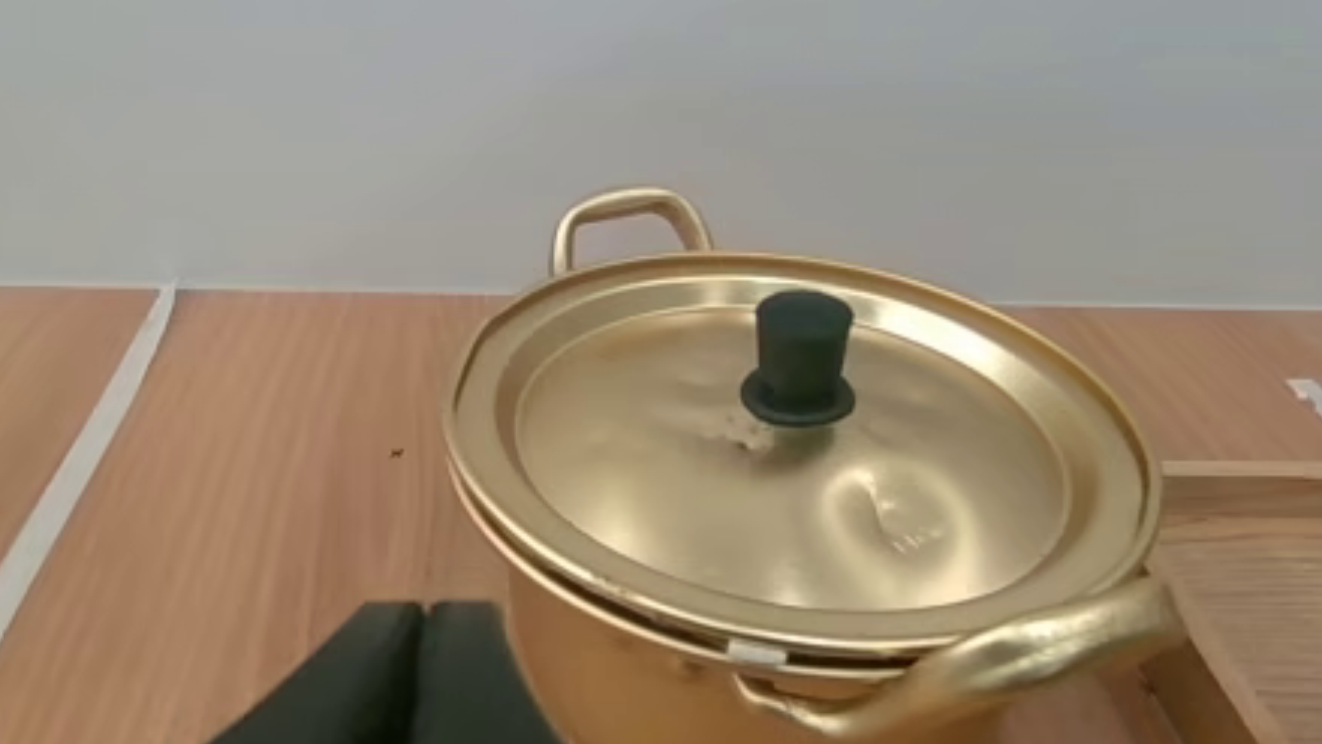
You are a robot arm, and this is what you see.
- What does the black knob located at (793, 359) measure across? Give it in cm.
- That'd be about 2.0 cm.
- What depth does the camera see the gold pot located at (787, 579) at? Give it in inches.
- 9.4 in or so.
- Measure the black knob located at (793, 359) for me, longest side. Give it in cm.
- Best guess, 3.2 cm.
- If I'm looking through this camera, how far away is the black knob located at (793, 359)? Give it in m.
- 0.271 m, roughly.
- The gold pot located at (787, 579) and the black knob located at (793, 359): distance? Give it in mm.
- Around 56 mm.
